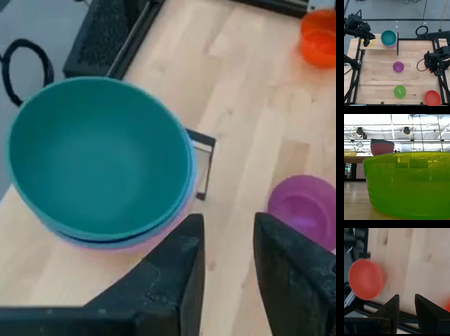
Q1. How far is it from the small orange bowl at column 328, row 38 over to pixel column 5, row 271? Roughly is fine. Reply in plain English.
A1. From the small orange bowl at column 328, row 38 to pixel column 5, row 271 it is 66 centimeters.

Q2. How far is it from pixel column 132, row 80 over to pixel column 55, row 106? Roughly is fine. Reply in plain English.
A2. From pixel column 132, row 80 to pixel column 55, row 106 it is 35 centimeters.

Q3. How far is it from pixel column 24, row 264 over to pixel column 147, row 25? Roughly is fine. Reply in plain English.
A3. From pixel column 24, row 264 to pixel column 147, row 25 it is 50 centimeters.

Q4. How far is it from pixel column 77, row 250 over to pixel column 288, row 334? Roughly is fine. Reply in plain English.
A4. From pixel column 77, row 250 to pixel column 288, row 334 it is 34 centimeters.

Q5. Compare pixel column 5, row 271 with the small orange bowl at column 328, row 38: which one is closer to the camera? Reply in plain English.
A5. Between pixel column 5, row 271 and the small orange bowl at column 328, row 38, the one that comes first in depth is pixel column 5, row 271.

